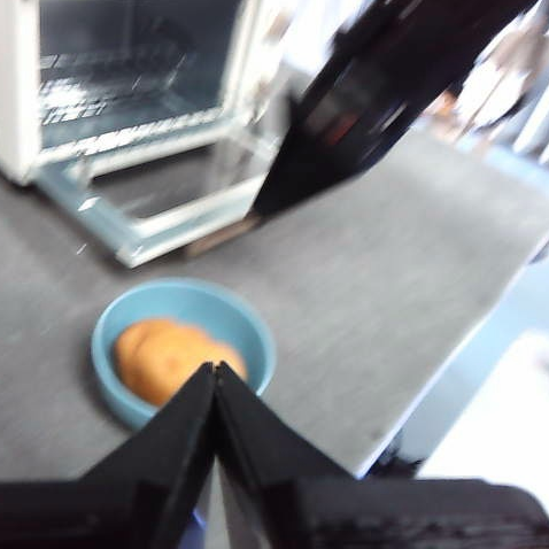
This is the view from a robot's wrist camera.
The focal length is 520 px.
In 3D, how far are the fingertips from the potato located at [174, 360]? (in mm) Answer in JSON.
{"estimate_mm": 212}

